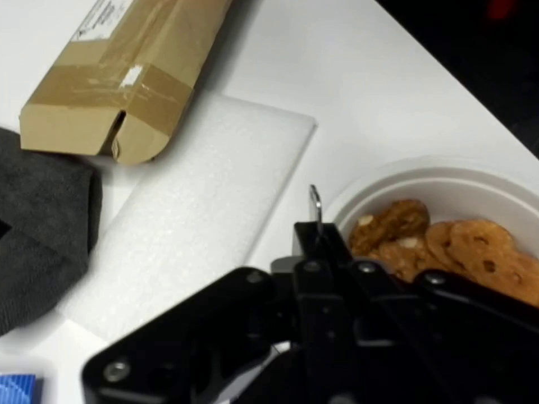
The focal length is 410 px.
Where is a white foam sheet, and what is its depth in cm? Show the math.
Location: (181, 233)
Edge pixels: (109, 340), (270, 107)
Span in the image = sqrt((270 - 109)^2 + (340 - 107)^2) = 283 px
Physical span: about 22.9 cm
Depth = focal length * physical span / span in the image = 410 * 22.9 / 283 = 33.2 cm
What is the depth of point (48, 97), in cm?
36.6
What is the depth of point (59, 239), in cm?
30.3
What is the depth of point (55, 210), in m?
0.315
